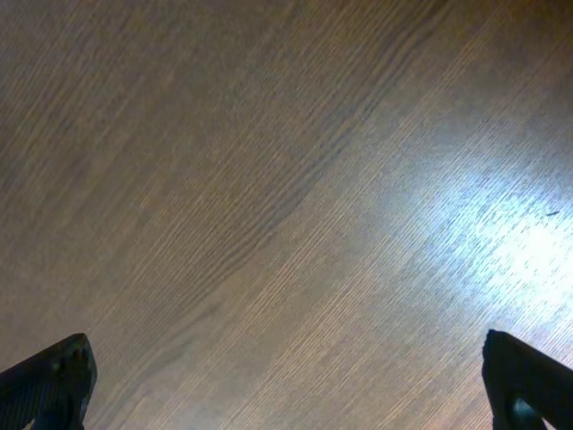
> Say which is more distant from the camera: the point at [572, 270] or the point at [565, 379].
The point at [572, 270].
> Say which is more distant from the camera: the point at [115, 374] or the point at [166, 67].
The point at [115, 374].
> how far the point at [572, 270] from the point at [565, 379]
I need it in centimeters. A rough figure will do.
31 centimetres.
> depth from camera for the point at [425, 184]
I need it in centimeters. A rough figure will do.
30 centimetres.
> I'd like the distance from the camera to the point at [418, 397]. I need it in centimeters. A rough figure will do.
34 centimetres.
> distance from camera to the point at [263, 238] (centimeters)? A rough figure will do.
30 centimetres.
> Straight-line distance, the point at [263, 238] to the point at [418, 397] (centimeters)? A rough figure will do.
20 centimetres.
